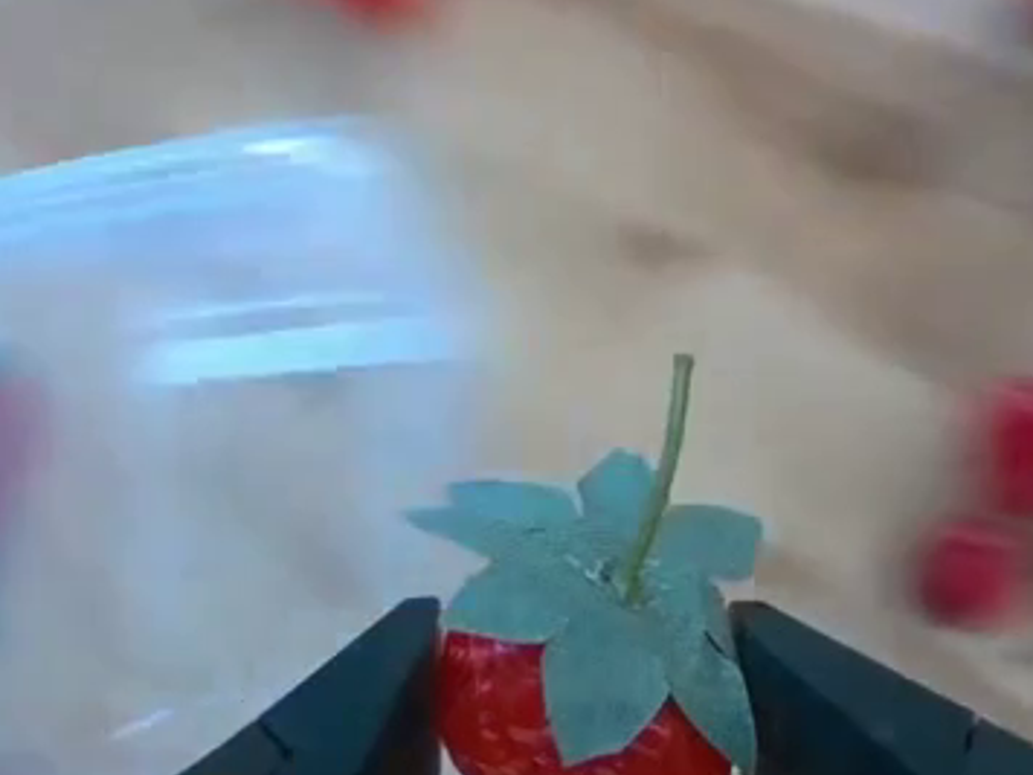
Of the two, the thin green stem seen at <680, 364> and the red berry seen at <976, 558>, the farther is the thin green stem.
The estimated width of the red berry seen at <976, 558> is 2cm.
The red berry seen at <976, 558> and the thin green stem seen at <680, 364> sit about 8cm from each other.
